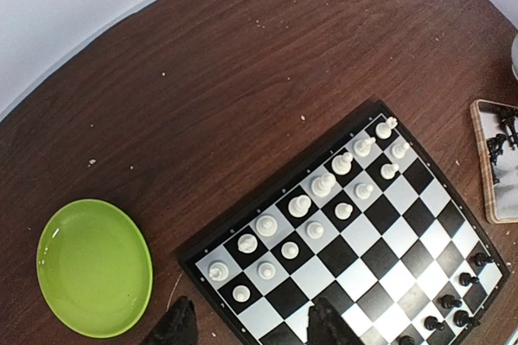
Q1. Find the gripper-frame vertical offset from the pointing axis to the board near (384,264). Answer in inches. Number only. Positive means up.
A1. -4.4

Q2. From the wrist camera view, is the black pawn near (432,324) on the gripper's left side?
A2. Nope.

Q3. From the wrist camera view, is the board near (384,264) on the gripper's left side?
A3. Nope.

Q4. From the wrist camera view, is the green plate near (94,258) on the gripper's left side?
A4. Yep.

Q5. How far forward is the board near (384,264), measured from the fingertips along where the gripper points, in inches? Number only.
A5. 5.1

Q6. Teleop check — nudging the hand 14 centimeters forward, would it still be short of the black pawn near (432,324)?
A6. Nope.

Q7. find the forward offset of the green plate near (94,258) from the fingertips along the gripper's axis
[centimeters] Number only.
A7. 14.5

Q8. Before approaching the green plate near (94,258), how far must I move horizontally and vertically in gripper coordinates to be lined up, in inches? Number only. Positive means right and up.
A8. (-6.8, -4.9)

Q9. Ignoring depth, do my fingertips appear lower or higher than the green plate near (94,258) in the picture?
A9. Lower.

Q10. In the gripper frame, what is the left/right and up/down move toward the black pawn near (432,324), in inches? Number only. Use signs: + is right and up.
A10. (7.4, -6.4)

